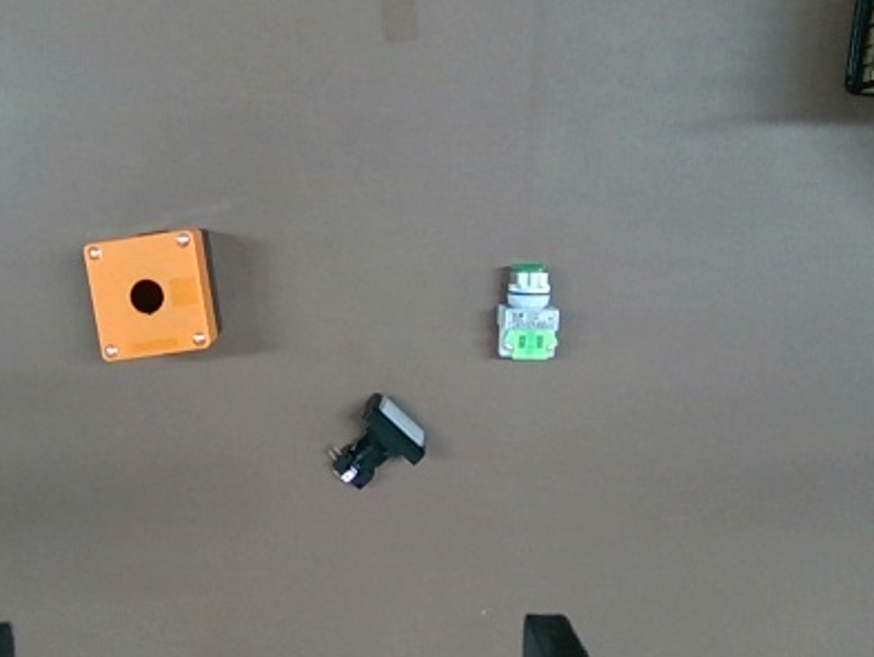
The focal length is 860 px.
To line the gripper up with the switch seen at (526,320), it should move 5.7 inches right and 0.8 inches up.
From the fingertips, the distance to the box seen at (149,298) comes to 16.3 inches.
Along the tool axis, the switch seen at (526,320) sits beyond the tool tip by 16.6 inches.
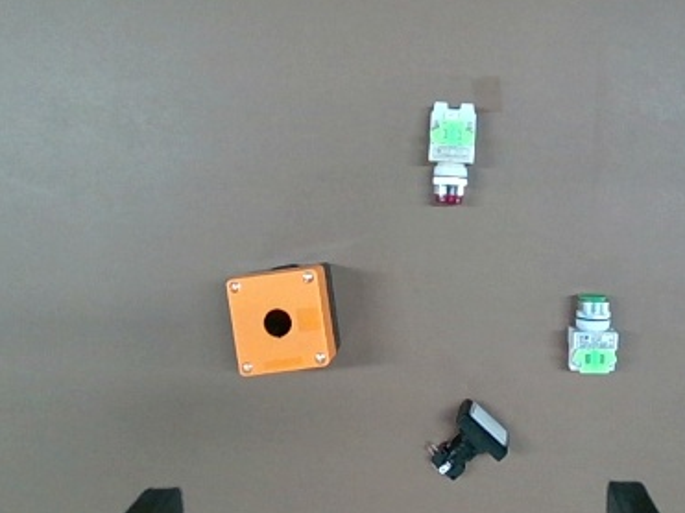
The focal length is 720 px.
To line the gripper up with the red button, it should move 0.6 inches right and 3.5 inches up.
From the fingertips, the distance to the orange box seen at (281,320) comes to 16.3 inches.
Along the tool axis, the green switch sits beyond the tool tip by 16.6 inches.
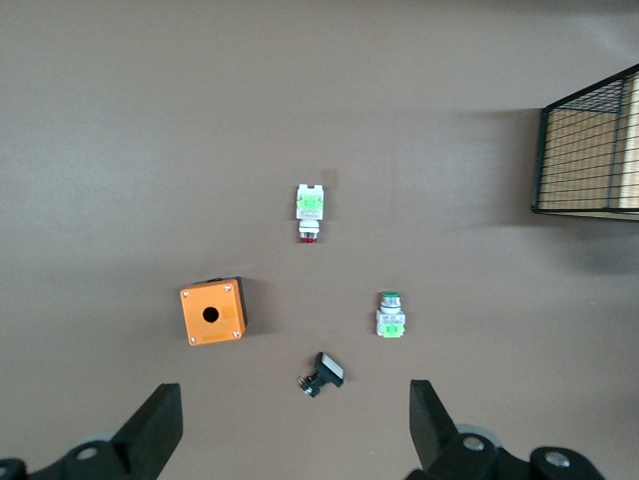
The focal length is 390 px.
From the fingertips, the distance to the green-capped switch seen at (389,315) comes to 16.4 inches.
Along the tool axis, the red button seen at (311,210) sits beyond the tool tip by 15.5 inches.
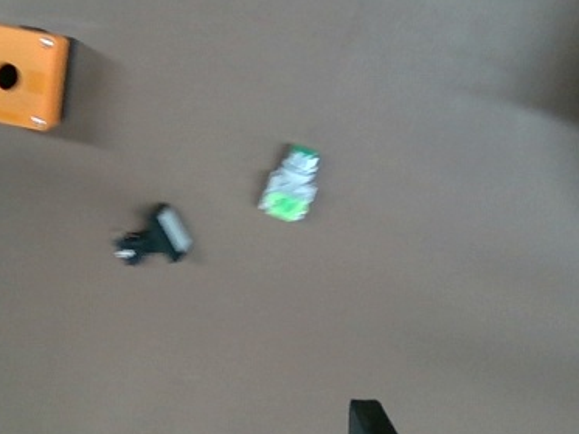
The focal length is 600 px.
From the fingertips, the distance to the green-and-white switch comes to 14.9 inches.
